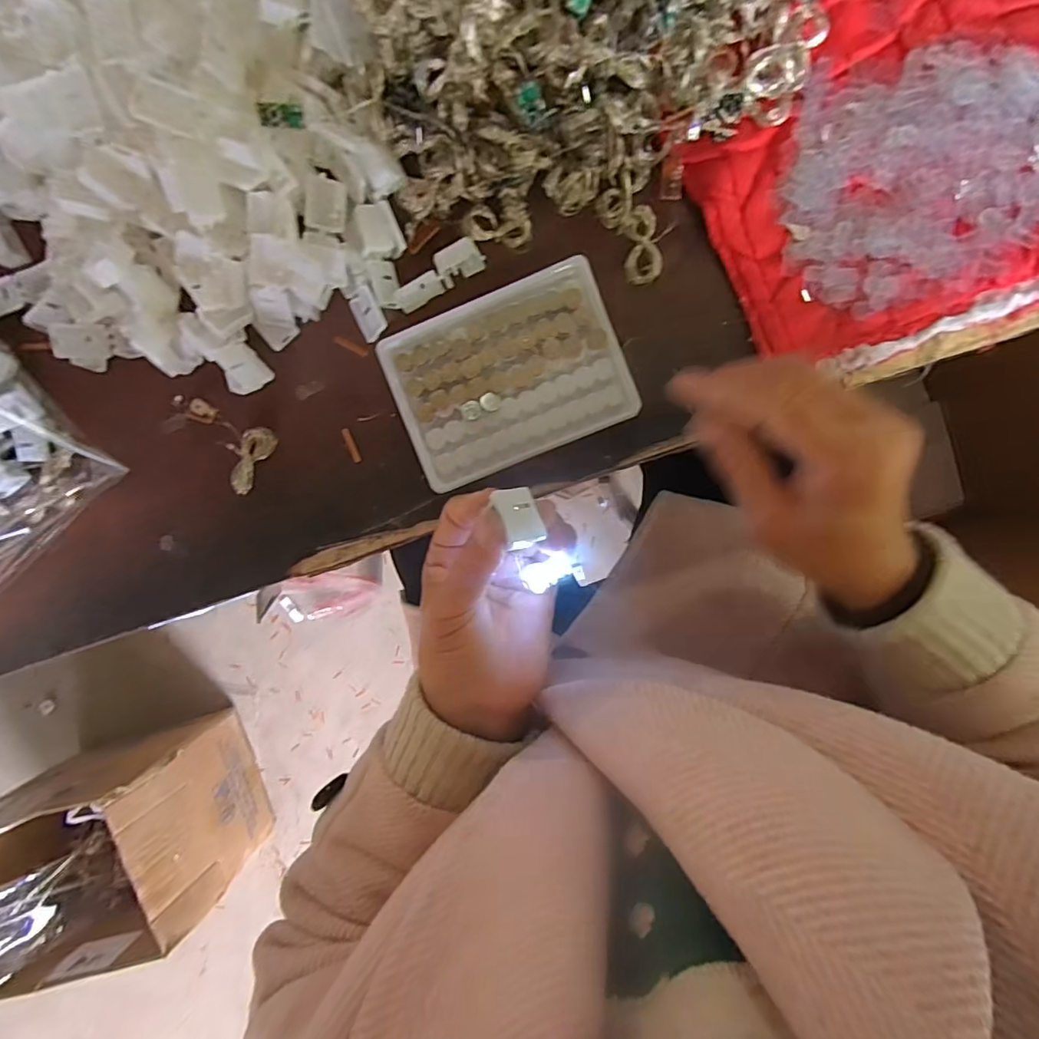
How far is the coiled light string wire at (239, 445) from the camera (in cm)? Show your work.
Edges: (172, 399), (270, 458)
Actual size ≈ 7.1 cm
Apparent size = √((270 − 172)² + (458 − 399)²) = 114 px
Focal length ≈ 540 px
Depth = focal length × actual size ÷ apparent size = 540 × 7.1 ÷ 114 = 33.6 cm
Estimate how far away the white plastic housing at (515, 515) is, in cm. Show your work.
Edges: (509, 489), (530, 547)
Actual size ≈ 2.8 cm
Apparent size = √((530 − 509)² + (547 − 489)²) = 62 px
Depth = focal length × actual size ÷ apparent size = 540 × 2.8 ÷ 62 = 24.4 cm
